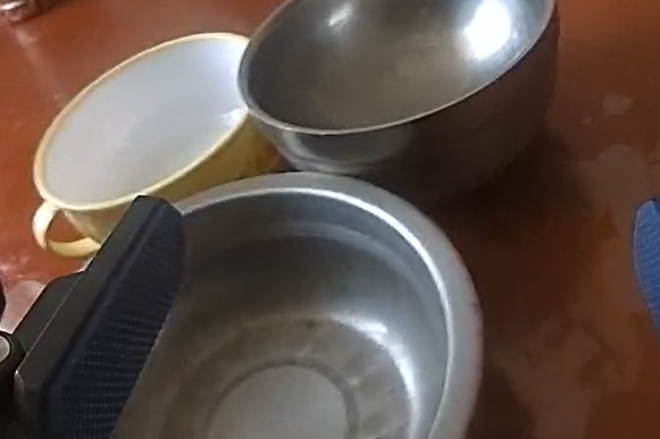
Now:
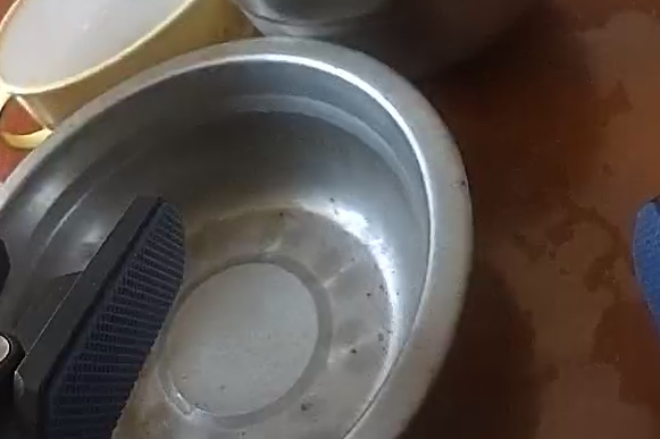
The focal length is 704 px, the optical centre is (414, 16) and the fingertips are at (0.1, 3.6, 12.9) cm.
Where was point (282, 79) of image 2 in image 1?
[312, 209]
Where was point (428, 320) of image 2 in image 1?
[447, 413]
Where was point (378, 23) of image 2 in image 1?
[398, 164]
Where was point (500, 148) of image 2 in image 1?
[504, 271]
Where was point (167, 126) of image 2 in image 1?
[206, 246]
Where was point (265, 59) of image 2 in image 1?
[297, 191]
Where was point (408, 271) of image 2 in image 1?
[426, 370]
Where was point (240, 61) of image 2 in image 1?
[274, 193]
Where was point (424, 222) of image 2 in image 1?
[439, 326]
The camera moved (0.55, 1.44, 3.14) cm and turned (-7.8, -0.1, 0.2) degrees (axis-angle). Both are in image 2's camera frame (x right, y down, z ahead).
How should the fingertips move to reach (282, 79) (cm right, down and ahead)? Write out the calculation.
Match in image 1: (312, 209)
Lens distortion: small
Without the rotation = (312, 209) rotated by (7.8, 0.1, -0.2) degrees = (317, 109)
Parallax in x = 317 - 282 = 35 px
Pixels from centre = 317 - 414 = -97 px
Depth = (focal length * move right - pixels from centre * move ahead) / parallax = (704 * 0.55 - (-97) * 3.14) / 35 = (387.2 - (-304.58)) / 35 = 691.78 / 35 = 19.8 cm
Right of the camera = (x - centre x) * depth / focal length = (282 - 414) * 19.8 / 704 = -3.7 cm
Down from the camera = (y - centre y) * depth / focal length = (79 - 16) * 19.8 / 704 = 1.8 cm
Offset = (right, down, depth) - fingertips = (-3.7, 1.8, 19.8) - (0.1, 3.6, 12.9) = (-3.8, -1.8, 6.9) cm
Between the fingers? no
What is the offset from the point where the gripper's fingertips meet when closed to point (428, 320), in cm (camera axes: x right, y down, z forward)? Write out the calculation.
Match in image 1: (447, 413)
Lens distortion: too large to triangulate
Depth ≈ 11.9 cm
Right of the camera ≈ 0.3 cm
Down from the camera ≈ 5.5 cm
Offset = (right, down, depth) - fingertips = (0.3, 5.5, 11.9) - (0.1, 3.6, 12.9) = (0.2, 1.9, -1.0) cm
Between the fingers? maybe
